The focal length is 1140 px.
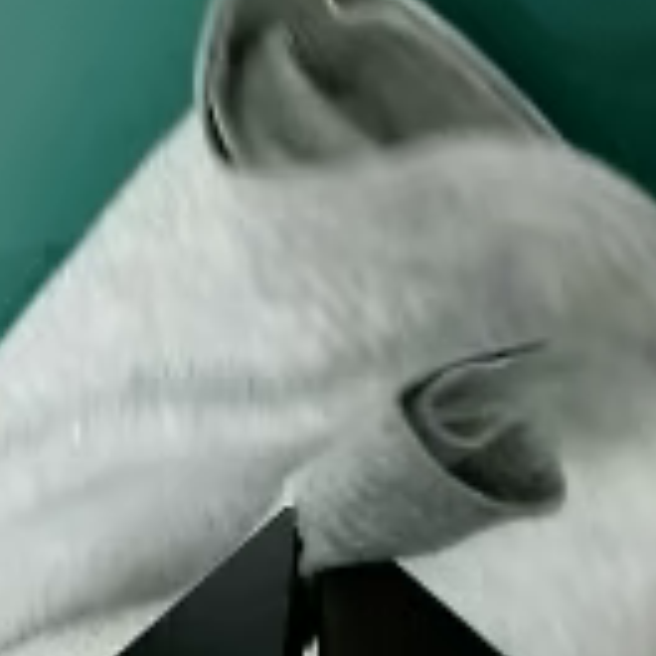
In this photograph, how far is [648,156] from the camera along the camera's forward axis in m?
0.19

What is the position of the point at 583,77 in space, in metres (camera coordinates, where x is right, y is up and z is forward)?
(0.042, 0.041, 0.192)

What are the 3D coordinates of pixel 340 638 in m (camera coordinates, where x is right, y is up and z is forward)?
(0.001, -0.035, 0.126)

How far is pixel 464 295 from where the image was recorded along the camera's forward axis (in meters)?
0.19

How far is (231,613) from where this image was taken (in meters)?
0.13

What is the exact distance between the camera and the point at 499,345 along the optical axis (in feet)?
0.62

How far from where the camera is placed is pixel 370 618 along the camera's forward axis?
0.12m

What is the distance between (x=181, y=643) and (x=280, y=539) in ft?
0.11

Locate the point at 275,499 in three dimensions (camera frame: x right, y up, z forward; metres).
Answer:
(-0.010, -0.032, 0.211)

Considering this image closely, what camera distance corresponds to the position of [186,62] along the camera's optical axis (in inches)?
9.46

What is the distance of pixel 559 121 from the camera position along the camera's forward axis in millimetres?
197

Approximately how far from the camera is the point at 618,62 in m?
0.19

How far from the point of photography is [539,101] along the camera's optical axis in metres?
0.20
